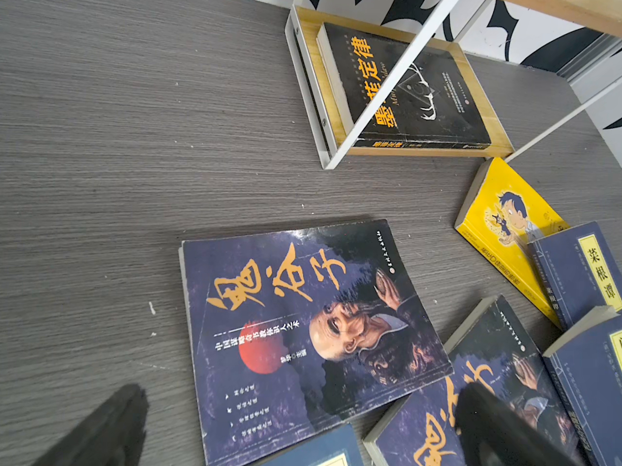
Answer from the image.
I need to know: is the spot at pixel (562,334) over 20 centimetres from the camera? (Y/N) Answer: Y
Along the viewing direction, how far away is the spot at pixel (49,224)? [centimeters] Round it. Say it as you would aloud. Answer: twenty-four centimetres
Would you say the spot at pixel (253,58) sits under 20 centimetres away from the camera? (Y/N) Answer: N
